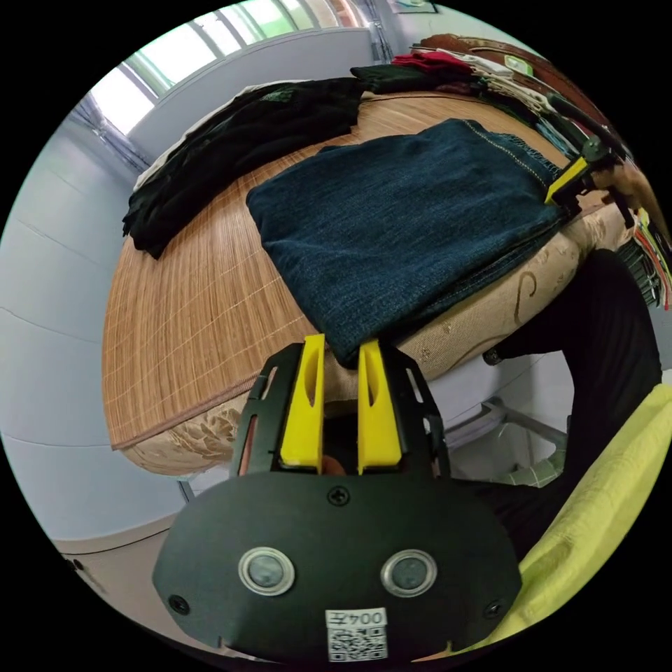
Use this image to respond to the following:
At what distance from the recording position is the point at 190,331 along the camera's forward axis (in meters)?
0.286

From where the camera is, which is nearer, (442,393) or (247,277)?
(247,277)

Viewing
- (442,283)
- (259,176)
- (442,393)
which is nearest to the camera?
(442,283)

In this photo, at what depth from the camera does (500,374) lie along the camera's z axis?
28.21 inches

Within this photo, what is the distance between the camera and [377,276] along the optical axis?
0.203m

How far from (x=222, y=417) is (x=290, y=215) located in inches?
12.33

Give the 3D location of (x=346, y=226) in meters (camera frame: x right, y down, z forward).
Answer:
(0.012, -0.153, 0.235)

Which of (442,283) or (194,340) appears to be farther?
(194,340)

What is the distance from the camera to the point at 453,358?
10.17 inches

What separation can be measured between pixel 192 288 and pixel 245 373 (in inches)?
8.60

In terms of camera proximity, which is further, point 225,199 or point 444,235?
point 225,199

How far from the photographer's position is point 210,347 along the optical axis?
26.8 centimetres

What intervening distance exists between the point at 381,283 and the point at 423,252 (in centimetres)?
7.0

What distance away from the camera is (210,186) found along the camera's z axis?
1.216 feet

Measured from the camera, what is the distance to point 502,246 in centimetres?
15.8

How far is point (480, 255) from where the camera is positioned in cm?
16.2

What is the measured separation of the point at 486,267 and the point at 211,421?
1.372 ft

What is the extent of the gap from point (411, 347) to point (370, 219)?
0.568 feet

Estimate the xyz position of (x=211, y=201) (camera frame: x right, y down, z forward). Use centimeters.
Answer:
(-32.6, -36.5, 37.1)

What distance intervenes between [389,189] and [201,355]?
38.2cm

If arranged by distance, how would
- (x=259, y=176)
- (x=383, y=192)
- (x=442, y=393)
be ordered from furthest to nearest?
(x=442, y=393) → (x=259, y=176) → (x=383, y=192)

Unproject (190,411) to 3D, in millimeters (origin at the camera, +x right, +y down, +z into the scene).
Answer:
(-235, 110, 254)

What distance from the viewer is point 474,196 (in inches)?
7.77
